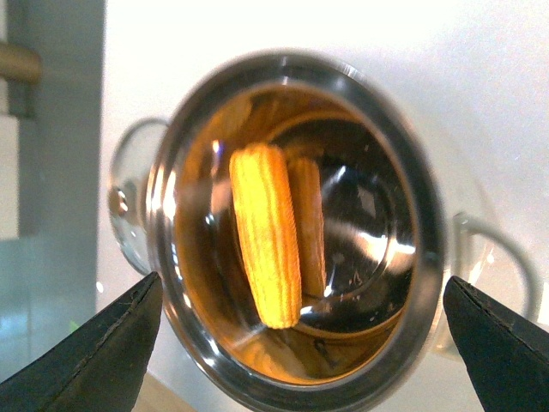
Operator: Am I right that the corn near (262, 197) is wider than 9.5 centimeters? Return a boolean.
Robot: false
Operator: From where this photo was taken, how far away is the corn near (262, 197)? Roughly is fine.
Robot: 24 centimeters
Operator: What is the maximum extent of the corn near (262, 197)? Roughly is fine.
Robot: 14 centimeters
